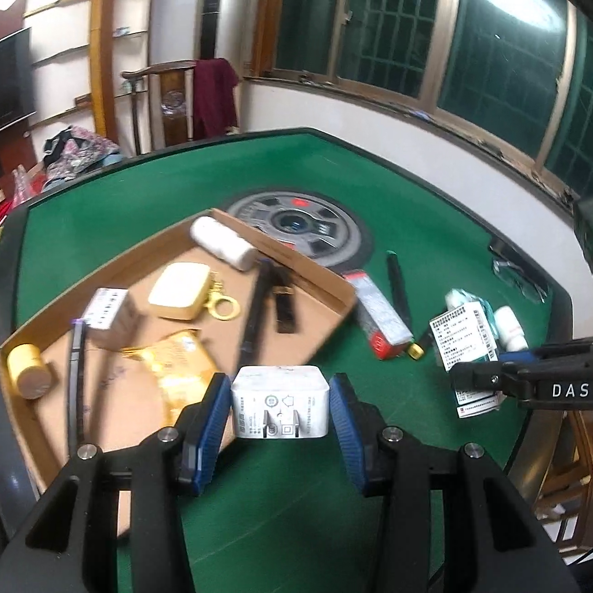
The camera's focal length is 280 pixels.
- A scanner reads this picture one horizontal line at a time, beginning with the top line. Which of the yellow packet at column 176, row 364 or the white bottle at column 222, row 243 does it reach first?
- The white bottle
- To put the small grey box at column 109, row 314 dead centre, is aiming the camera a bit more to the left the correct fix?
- Yes
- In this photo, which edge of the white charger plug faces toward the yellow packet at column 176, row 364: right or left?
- Left
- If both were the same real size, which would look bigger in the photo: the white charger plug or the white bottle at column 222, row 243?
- The white charger plug
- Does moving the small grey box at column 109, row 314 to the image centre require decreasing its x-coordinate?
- No
